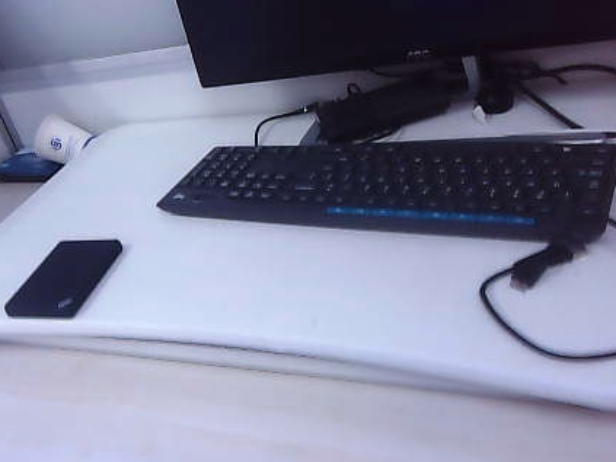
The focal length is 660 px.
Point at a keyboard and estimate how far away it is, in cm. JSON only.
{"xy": [545, 191], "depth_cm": 56.1}
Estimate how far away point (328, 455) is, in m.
0.50
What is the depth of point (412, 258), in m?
0.57
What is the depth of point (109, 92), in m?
1.03
